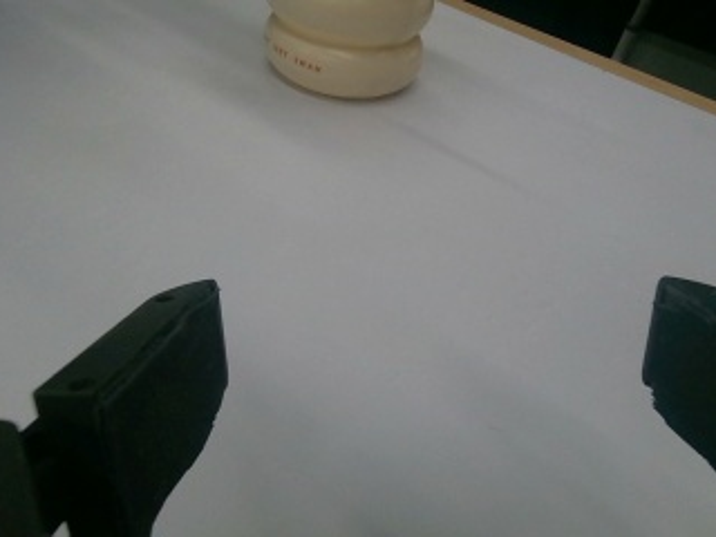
What distance is the spot at pixel [696, 74] from the camera at? Reply in plain English.
Answer: The spot at pixel [696, 74] appears at a camera distance of 139.6 cm.
For the log: distance between the spot at pixel [685, 401] and the spot at pixel [224, 470]? Reply in plain English.
Answer: The real-world distance between the spot at pixel [685, 401] and the spot at pixel [224, 470] is approximately 11.9 cm.
How far is the spot at pixel [679, 97] from where the picture was taken? Reply in plain English.
Answer: The distance between the lens and the spot at pixel [679, 97] is 43.6 cm.
Which one is closer to the lens, the spot at pixel [685, 401] or the spot at pixel [334, 325], in this image? Reply in plain English.
Answer: Of the spot at pixel [685, 401] and the spot at pixel [334, 325], the camera is closer to the spot at pixel [685, 401].
